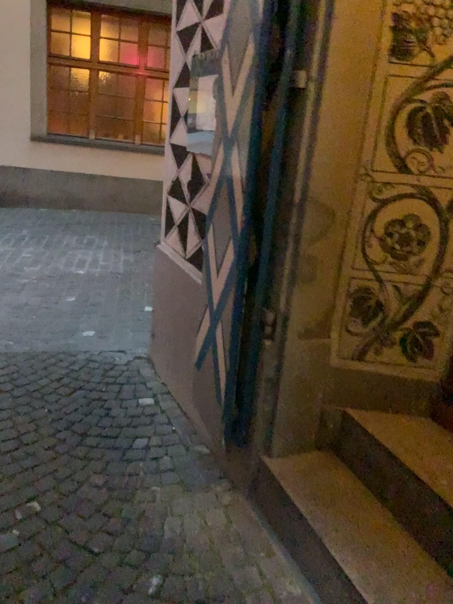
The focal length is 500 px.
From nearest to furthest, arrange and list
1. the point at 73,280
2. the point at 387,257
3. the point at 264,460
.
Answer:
1. the point at 387,257
2. the point at 264,460
3. the point at 73,280

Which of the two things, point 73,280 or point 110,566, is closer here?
point 110,566

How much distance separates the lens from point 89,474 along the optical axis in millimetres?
1997

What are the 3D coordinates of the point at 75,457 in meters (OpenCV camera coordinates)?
(-0.63, 0.68, 2.10)

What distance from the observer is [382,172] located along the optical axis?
5.22 ft

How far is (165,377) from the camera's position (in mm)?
2760

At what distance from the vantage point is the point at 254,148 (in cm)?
158

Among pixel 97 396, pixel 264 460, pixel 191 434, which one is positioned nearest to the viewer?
pixel 264 460

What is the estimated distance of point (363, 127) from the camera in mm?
1524

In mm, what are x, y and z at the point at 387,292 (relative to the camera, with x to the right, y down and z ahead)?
(543, -9, 1688)

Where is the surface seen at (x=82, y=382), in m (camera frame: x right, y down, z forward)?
(-0.78, 0.48, 2.75)

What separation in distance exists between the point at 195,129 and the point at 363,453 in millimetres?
1542

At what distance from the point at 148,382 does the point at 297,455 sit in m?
1.17

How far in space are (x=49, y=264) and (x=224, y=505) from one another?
3.75 meters

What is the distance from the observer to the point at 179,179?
2588 millimetres

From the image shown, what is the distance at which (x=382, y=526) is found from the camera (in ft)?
5.03

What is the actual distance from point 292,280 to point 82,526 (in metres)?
1.10

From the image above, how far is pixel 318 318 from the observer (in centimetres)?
171

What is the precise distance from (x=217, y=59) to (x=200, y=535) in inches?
69.6

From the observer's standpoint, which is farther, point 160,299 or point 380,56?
point 160,299

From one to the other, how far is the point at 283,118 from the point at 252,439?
1.11 metres

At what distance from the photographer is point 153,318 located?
294cm

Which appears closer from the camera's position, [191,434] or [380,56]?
[380,56]
